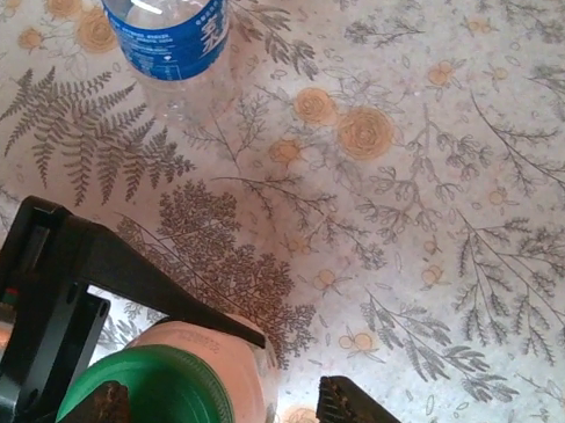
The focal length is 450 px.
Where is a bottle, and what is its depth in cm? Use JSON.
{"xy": [166, 14], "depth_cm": 21.1}
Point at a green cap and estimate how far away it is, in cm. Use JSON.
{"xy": [180, 402], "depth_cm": 9.5}
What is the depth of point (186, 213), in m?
0.316
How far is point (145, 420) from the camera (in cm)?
9.5
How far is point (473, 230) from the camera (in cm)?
29.5
